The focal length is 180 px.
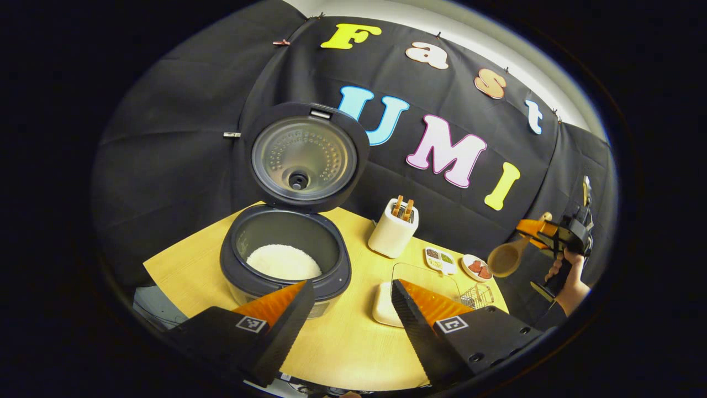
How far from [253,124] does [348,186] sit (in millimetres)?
240

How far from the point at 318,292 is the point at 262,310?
0.520ft

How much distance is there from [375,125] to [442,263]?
2.455 ft

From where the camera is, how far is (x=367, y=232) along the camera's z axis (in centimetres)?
70.3

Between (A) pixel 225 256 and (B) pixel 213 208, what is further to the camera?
(B) pixel 213 208

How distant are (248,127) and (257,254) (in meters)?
0.830

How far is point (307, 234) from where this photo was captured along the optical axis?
39.0 cm

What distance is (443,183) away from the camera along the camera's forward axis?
772 millimetres

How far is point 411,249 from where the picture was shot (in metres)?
0.681

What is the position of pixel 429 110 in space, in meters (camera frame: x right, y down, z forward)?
(0.365, -0.498, 0.676)

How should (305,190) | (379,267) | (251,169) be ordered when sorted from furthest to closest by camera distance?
(379,267) > (305,190) > (251,169)

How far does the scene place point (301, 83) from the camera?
2.307ft

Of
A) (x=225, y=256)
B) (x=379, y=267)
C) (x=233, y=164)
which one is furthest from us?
(x=233, y=164)

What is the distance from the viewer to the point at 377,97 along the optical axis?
2.307ft

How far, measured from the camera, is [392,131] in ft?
2.447

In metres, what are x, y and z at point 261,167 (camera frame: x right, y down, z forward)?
(-0.186, -0.081, 0.317)

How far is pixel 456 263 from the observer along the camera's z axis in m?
0.647

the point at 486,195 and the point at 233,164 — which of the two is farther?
the point at 233,164

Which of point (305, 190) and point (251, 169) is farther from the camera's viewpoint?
point (305, 190)

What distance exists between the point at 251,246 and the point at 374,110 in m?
0.791

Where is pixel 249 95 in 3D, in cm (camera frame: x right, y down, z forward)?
(-57.5, -67.2, 68.0)

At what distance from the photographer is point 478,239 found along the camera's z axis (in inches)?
31.85

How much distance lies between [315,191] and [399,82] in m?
0.765
